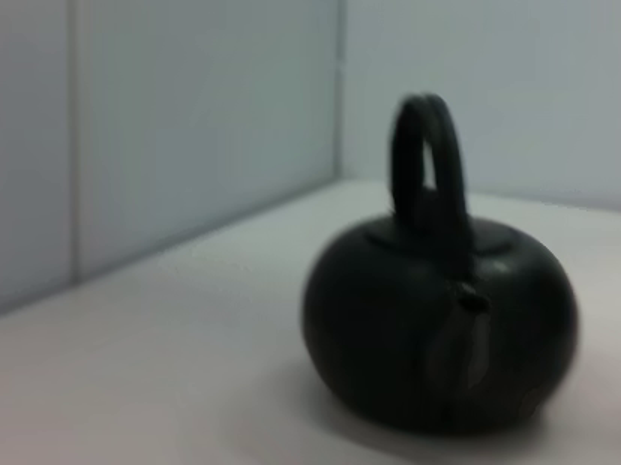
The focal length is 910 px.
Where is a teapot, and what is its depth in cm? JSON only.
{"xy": [440, 321], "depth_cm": 39.0}
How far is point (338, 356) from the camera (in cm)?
42.9
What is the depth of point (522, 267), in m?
0.41
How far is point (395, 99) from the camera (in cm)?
94.2
